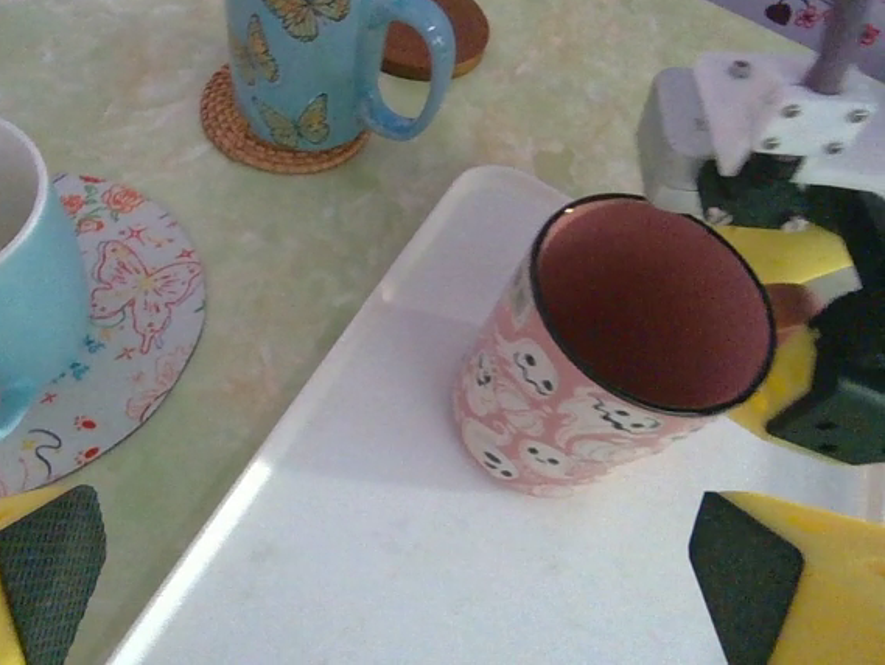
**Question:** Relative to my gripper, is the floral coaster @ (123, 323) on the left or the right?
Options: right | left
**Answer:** left

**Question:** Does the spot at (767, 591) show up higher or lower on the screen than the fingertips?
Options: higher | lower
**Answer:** lower

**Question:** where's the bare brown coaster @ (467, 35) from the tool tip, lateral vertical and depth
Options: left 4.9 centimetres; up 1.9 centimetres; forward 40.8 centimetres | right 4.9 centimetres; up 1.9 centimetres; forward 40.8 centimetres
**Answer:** right 4.9 centimetres; up 1.9 centimetres; forward 40.8 centimetres

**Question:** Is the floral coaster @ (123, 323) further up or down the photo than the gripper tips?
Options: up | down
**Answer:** up

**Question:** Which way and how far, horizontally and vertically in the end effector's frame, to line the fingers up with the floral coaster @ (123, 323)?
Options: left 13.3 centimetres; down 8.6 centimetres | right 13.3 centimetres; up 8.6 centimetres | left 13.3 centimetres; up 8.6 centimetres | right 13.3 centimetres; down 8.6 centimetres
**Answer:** left 13.3 centimetres; down 8.6 centimetres

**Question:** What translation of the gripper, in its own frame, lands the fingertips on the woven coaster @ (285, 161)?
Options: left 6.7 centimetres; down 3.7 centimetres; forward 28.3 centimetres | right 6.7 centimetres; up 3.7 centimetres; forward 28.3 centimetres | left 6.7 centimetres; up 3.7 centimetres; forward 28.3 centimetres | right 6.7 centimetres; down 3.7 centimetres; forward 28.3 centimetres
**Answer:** left 6.7 centimetres; down 3.7 centimetres; forward 28.3 centimetres

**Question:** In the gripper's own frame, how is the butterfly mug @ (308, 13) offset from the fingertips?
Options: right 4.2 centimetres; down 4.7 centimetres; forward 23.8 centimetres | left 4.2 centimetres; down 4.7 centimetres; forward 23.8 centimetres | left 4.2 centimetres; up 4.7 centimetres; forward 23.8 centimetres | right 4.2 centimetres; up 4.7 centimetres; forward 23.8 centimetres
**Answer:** left 4.2 centimetres; up 4.7 centimetres; forward 23.8 centimetres

